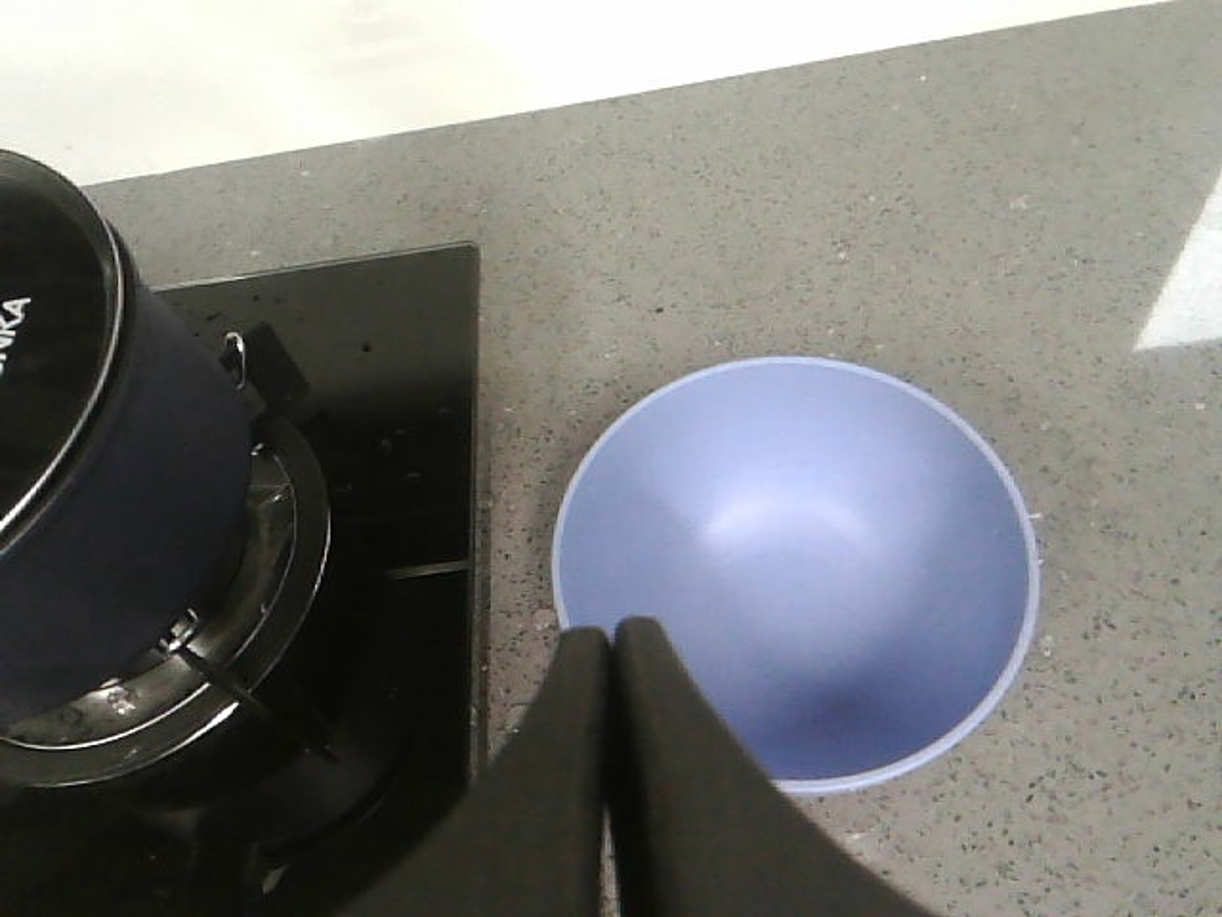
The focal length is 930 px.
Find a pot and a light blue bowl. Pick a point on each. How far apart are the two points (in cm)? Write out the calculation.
Pot: pixel (125, 428), depth ≈ 27.0 cm
Light blue bowl: pixel (825, 539), depth ≈ 36.6 cm
Offset across the image ≈ 22.6 cm
Depth offset = 36.6 − 27.0 = 9.6 cm
Straight-line distance = √(offset across the image² + depth offset²) = √(22.6² + 9.6²) = 24.6 cm
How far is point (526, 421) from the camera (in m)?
0.431
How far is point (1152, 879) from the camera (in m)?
0.295
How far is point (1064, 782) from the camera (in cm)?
31.5
